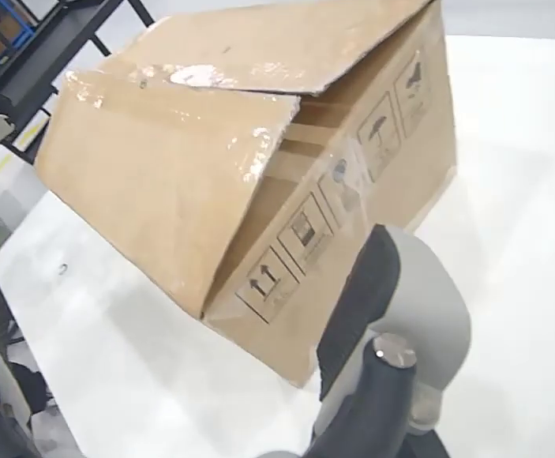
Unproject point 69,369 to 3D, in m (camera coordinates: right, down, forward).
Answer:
(-0.241, 0.170, 0.411)

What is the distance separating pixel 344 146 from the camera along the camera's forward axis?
0.228 m

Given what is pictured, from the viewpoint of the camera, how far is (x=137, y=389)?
370 millimetres

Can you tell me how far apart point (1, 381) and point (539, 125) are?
415 millimetres

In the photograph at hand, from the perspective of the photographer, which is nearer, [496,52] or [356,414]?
[356,414]

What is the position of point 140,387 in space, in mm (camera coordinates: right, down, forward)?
(-138, 164, 371)

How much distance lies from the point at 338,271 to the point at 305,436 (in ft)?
0.435

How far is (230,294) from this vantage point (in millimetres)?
203

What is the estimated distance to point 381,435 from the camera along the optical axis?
71 mm

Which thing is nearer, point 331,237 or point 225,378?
point 331,237

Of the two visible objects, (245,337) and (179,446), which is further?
(179,446)

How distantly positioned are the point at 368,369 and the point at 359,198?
0.191m

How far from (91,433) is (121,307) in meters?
0.132

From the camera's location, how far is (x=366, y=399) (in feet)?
0.245

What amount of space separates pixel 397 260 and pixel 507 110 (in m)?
0.351

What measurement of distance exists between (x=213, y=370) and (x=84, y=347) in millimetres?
179

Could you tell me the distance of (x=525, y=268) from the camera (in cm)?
30.9

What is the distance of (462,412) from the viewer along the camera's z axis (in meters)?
0.280

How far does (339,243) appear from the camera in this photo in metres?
0.263

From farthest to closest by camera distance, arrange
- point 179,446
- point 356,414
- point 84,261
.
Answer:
point 84,261 > point 179,446 > point 356,414

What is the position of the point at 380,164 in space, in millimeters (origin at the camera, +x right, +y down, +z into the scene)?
(66, -40, 265)

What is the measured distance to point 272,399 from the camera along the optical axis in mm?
325

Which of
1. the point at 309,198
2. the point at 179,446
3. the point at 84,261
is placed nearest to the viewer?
the point at 309,198
